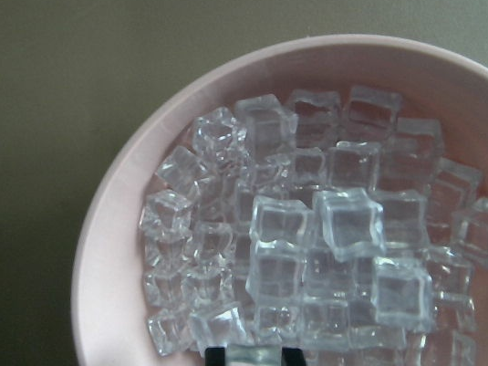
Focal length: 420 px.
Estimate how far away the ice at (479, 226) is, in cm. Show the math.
Actual size ~ 2.9 cm
Opposite edges: (479, 199), (479, 264)
Size in the image = 264 - 199 = 65 px
Depth = focal length * actual size / size in the image = 420 * 2.9 / 65 = 18.7 cm
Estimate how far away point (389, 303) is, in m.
0.18
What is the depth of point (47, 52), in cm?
24.7
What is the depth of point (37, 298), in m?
0.26
